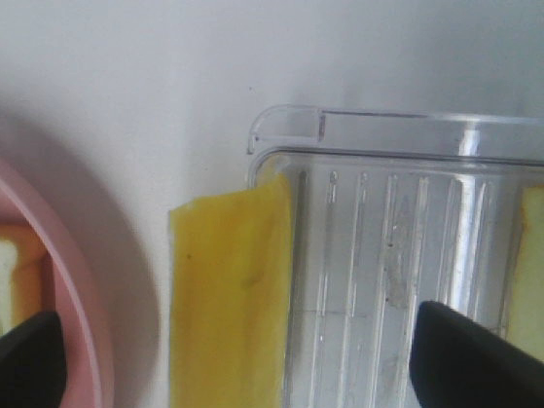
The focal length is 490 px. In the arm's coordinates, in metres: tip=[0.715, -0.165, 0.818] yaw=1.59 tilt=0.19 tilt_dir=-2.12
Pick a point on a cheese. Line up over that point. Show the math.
Cheese: at (229, 322)
Spot straight below the gripper: (239, 320)
Offset right in the picture: about -0.002 m
Offset up in the picture: about 0.000 m
Picture right, in the arm's axes = (cos(yaw), sin(yaw)) = (cos(1.59), sin(1.59)) = (-0.019, 1.000)
Picture up, in the arm's axes = (-sin(yaw), cos(yaw)) = (-1.000, -0.019)
Move = offset right * picture right + offset up * picture up = -0.002 * (-0.019, 1.000) + 0.000 * (-1.000, -0.019) = (0.000, -0.002) m
Target = tip + move = (0.715, -0.165) + (0.000, -0.002) = (0.715, -0.167) m
Distance to move = sqrt(0.000^2 + (-0.002)^2) = 0.002 m
Already lined up (within 0.02 m)? 0.002 < 0.02, so yes
